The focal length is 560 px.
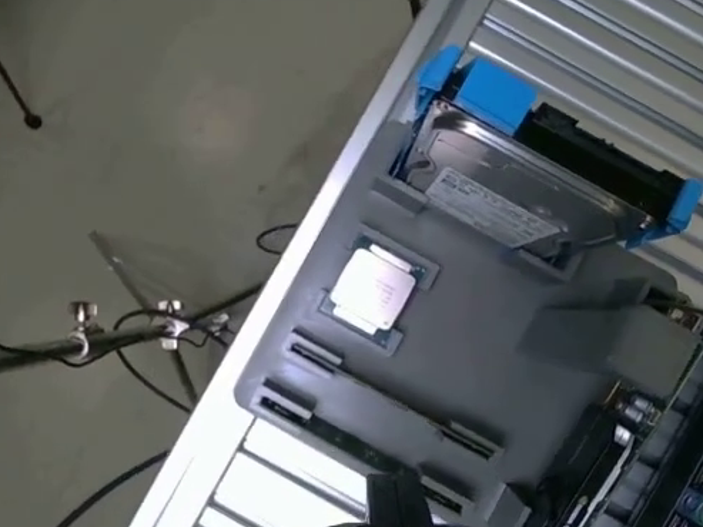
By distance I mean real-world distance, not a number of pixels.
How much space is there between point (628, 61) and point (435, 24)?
131 mm

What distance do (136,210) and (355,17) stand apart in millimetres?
655

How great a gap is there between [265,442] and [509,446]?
0.154m

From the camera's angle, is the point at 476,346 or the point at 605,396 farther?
the point at 476,346

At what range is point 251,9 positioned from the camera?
1.282 meters

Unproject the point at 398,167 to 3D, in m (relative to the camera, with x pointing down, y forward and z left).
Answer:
(-0.055, 0.326, -0.027)

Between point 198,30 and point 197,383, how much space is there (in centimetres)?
78.7

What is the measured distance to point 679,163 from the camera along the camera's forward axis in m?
0.372

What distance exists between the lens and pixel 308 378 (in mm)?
349

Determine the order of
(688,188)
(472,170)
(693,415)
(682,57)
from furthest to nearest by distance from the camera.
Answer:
(682,57)
(693,415)
(472,170)
(688,188)

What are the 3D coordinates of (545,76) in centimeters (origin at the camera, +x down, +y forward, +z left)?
(-12.4, 37.6, -12.9)

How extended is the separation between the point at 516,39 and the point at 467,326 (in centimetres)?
19.5

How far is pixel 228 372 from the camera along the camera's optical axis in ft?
1.170

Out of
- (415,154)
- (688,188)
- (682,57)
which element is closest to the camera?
(688,188)

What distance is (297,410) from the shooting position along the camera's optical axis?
32.5cm

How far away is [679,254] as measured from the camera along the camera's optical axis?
1.205 ft

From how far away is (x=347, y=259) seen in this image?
1.150 feet

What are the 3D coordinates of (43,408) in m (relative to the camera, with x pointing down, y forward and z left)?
(0.320, 1.218, 0.681)

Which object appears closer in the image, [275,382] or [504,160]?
[504,160]

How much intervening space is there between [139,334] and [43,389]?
0.701m

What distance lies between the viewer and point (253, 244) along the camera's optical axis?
123.3 cm

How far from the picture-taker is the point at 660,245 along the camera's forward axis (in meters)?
0.367
